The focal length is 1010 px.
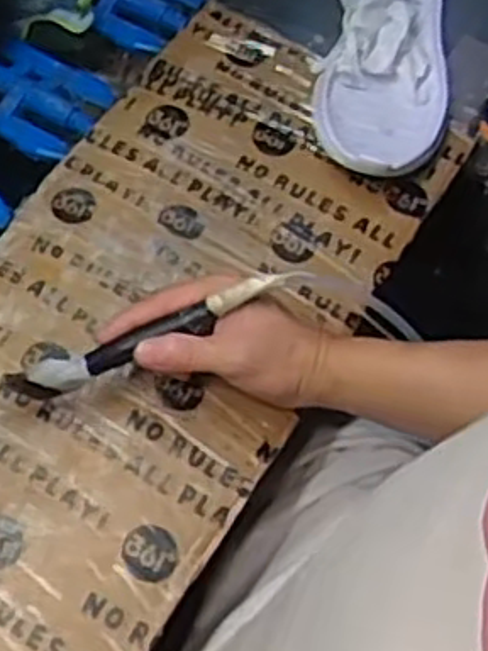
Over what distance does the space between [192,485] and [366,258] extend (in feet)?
0.692

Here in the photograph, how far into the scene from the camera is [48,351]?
0.679 m

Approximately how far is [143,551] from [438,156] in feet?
1.219

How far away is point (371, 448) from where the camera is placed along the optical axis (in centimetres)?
76.2

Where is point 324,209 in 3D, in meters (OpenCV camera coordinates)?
(0.060, -0.086, 0.750)

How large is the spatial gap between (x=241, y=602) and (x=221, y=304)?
8.30 inches

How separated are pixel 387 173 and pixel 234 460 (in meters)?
0.233

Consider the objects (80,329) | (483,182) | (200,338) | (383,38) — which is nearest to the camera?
(200,338)

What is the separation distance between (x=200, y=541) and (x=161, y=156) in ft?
0.941

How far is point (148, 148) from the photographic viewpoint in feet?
2.495

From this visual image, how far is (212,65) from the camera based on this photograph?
2.637 feet

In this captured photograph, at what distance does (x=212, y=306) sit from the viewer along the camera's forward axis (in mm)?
618

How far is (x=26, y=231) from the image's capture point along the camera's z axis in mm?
719

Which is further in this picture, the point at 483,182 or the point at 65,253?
the point at 483,182

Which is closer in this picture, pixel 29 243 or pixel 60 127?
pixel 29 243

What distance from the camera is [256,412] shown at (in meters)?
0.676

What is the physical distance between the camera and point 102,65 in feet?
3.077

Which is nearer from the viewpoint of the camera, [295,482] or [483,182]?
[295,482]

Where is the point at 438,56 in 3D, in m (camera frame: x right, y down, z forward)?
(0.157, -0.216, 0.806)

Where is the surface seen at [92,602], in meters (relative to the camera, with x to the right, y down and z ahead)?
(-0.091, 0.162, 0.618)

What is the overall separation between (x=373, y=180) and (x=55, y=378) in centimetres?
28.5

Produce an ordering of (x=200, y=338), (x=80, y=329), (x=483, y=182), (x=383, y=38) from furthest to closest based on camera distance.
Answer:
(x=483, y=182) > (x=383, y=38) > (x=80, y=329) > (x=200, y=338)

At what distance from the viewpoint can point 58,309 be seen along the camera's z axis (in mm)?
692
